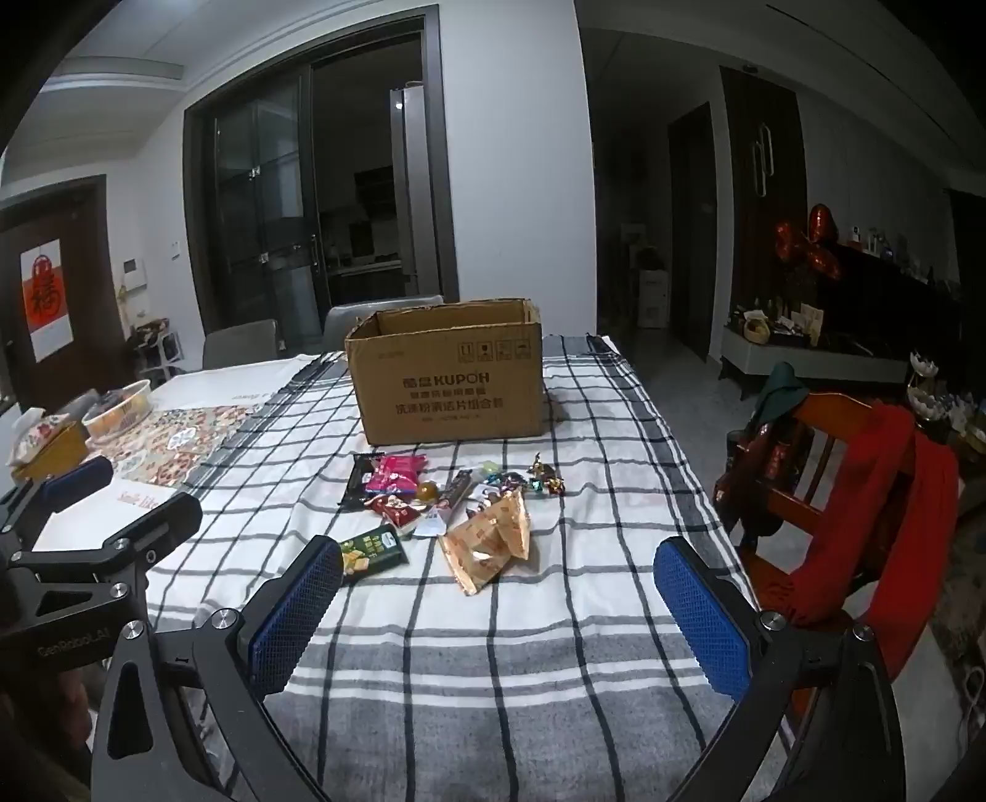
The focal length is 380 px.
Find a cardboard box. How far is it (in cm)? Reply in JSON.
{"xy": [453, 371], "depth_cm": 44.2}
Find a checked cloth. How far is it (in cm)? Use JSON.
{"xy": [559, 683], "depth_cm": 21.0}
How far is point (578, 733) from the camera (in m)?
0.176
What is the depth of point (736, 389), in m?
2.223
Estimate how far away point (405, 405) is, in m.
0.463
